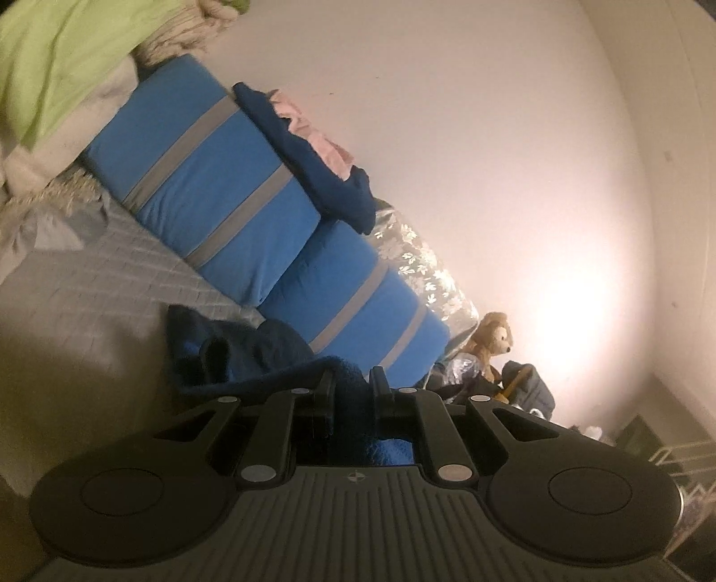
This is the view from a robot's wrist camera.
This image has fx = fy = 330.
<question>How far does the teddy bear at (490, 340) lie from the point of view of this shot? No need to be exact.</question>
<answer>125 cm.</answer>
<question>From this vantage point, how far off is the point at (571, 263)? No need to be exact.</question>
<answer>130 cm.</answer>
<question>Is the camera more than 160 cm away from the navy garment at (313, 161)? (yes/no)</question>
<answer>No.</answer>
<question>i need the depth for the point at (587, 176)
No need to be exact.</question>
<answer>113 cm.</answer>
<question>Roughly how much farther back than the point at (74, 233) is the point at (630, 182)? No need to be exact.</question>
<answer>81 cm.</answer>
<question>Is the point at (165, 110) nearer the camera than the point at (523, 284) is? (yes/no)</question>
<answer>Yes.</answer>
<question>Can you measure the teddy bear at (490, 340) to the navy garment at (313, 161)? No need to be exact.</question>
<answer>96 cm.</answer>
